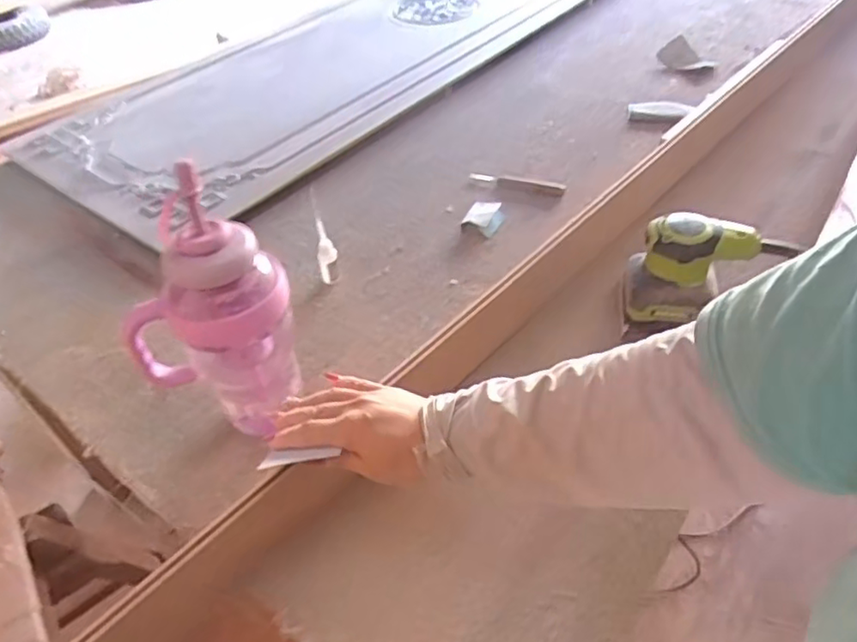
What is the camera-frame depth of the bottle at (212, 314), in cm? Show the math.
Edge pixels: (181, 161), (265, 436)
Real span parallel to the image plane: about 27.2 cm
Apparent span = sqrt((265 - 181)^2 + (436 - 161)^2) = 288 px
Focal length: about 620 px
Distance = focal length * real span / apparent span = 620 * 27.2 / 288 = 58.6 cm
